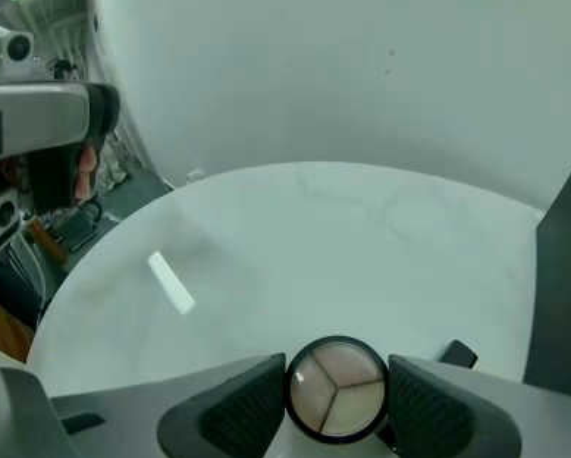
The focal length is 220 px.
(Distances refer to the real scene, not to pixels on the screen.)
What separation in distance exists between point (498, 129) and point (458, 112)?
0.183ft

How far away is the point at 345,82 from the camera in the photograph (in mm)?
322

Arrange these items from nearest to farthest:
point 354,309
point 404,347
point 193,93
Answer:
point 404,347
point 354,309
point 193,93

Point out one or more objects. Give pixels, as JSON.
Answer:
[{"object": "round compact", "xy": [336, 386]}]

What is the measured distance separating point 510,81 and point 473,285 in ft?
0.797

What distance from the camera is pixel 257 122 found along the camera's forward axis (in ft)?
1.741

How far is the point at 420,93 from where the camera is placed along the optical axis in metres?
0.243

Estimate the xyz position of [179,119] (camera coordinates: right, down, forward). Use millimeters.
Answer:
(-443, -445, 872)

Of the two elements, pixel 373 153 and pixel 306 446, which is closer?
pixel 306 446

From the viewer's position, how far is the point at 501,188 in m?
0.209

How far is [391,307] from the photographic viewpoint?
0.143 m

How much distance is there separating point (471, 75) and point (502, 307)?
26.6 cm

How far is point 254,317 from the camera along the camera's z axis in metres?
0.167

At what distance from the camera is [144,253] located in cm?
26.2

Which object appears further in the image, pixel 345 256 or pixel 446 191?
pixel 446 191

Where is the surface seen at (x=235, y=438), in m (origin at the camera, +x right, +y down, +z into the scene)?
(-0.024, 0.079, 0.066)

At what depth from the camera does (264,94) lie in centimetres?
46.9

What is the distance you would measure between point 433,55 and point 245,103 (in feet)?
1.419
